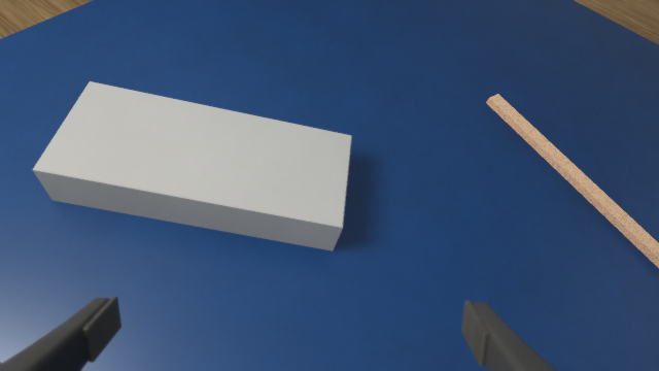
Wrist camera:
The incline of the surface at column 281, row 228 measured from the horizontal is 90 deg.
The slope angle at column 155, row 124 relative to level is 0 deg.
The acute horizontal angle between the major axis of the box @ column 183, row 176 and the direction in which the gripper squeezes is 6 deg.
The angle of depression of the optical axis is 54 deg.
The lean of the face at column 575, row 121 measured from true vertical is 90 deg.
